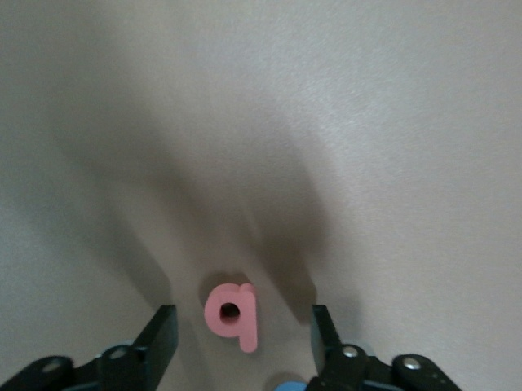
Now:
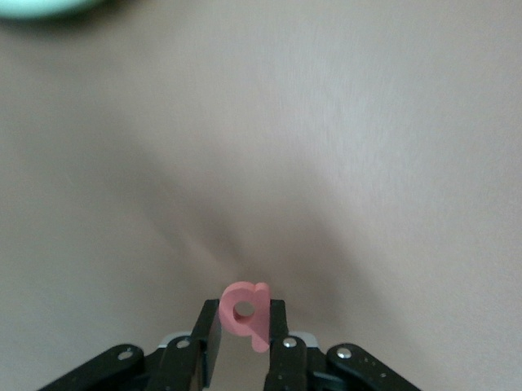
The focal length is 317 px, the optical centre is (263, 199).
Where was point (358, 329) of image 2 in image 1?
[336, 283]
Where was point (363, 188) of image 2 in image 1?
[384, 99]
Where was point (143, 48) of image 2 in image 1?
out of view
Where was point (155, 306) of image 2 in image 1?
[74, 212]
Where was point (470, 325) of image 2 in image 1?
[471, 297]
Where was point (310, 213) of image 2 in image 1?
[307, 119]
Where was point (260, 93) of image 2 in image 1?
out of view
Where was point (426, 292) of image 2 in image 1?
[431, 249]
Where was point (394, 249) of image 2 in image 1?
[405, 188]
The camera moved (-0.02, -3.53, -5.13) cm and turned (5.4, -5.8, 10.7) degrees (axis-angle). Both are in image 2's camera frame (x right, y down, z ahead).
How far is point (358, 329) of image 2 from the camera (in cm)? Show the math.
Match in image 1: (336, 283)
Lens distortion: small
Corrected for the turn = (336, 283) rotated by (-5.4, 5.8, -10.7) degrees = (392, 300)
Parallax in x = 392 − 358 = 34 px
Pixels from centre = 392 − 263 = 129 px
Depth = (focal length × move right − pixels from centre × move ahead) ÷ parallax = (317 × (-0.02) − 129 × (-5.13)) ÷ 34 = (-6.34 − (-661.77)) ÷ 34 = 655.43 ÷ 34 = 19.3 cm
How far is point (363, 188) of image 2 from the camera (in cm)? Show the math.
Match in image 1: (384, 99)
Lens distortion: small
Corrected for the turn = (384, 99) rotated by (-5.4, 5.8, -10.7) degrees = (399, 104)
Parallax in y = 104 − 188 = -84 px
Pixels from centre = 104 − 199 = -95 px
Depth = (focal length × move down − pixels from centre × move ahead) ÷ parallax = (317 × (-3.53) − (-95) × (-5.13)) ÷ (-84) = (-1119.01 − 487.35) ÷ (-84) = -1606.36 ÷ (-84) = 19.1 cm
